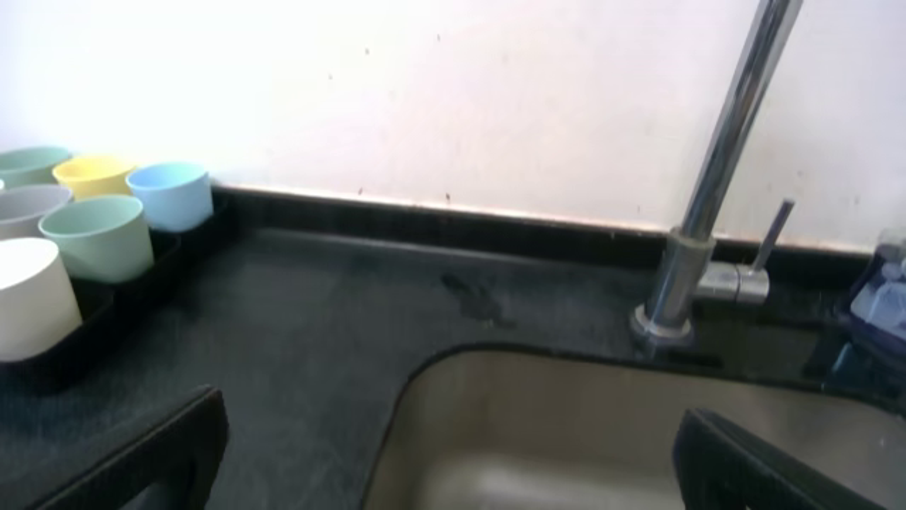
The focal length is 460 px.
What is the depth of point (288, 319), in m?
0.42
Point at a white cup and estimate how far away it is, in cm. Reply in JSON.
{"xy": [38, 306], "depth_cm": 33.0}
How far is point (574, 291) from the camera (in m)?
0.48
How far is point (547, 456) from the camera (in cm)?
47.1
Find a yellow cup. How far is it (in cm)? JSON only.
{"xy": [89, 174], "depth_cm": 49.2}
